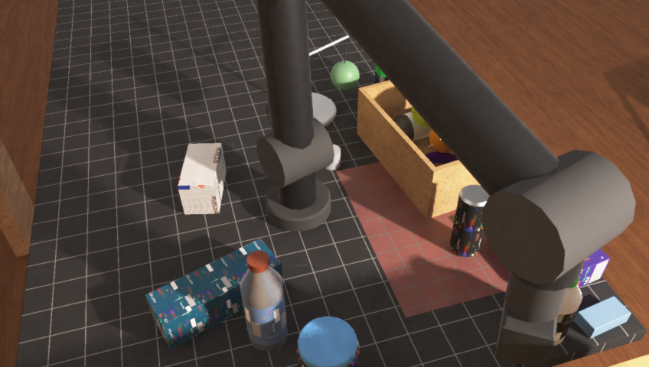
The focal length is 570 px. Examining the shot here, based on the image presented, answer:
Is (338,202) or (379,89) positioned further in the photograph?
(379,89)

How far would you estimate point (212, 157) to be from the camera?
1.124 meters

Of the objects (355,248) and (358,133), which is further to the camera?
(358,133)

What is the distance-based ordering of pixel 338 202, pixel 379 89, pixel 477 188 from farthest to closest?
pixel 379 89 > pixel 338 202 > pixel 477 188

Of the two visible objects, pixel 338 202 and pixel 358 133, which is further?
pixel 358 133

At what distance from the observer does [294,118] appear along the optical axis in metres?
0.935

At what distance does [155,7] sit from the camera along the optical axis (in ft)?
5.918

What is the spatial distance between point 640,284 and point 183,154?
1483mm

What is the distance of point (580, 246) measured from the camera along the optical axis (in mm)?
508

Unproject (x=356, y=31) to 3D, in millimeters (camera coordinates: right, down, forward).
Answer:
(36, -173, 652)

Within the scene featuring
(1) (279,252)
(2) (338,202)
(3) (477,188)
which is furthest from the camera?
(2) (338,202)

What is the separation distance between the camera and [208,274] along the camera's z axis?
918 millimetres

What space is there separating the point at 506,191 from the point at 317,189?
61.2cm

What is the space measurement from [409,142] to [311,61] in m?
0.561

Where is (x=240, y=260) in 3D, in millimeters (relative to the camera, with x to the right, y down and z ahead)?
(-137, 126, 939)

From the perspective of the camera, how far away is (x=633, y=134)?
7.877 ft

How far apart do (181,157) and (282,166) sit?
0.371 meters

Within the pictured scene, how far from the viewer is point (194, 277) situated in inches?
36.01

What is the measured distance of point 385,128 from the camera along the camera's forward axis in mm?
1149

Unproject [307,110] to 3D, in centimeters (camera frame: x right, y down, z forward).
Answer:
(-2.8, -12.0, 94.0)

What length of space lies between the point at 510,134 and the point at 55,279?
32.09 inches

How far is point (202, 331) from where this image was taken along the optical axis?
91.2cm

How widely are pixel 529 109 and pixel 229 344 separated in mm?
2043
